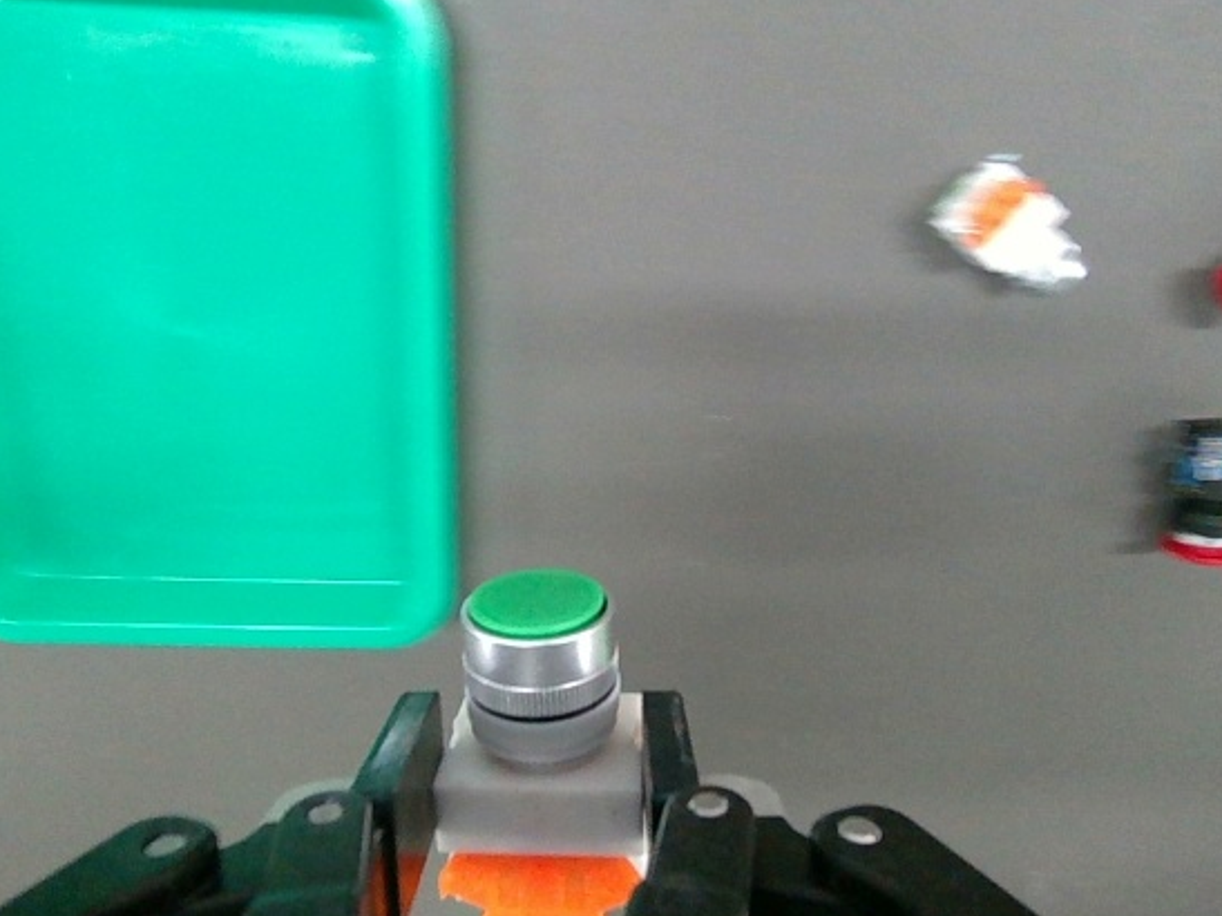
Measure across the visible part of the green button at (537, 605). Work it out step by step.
Physical size ≈ 2.4 cm
Endpoints: (468, 605), (606, 605)
Size in the image = 606 - 468 = 138 px
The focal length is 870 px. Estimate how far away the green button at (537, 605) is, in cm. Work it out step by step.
Distance = focal length * physical size / size in the image = 870 * 2.4 / 138 = 15.1 cm
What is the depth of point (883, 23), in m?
0.384
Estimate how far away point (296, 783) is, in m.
0.531
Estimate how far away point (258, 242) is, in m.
0.407
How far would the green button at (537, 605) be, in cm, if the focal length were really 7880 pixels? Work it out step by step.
Distance = focal length * physical size / size in the image = 7880 * 2.4 / 138 = 137.0 cm
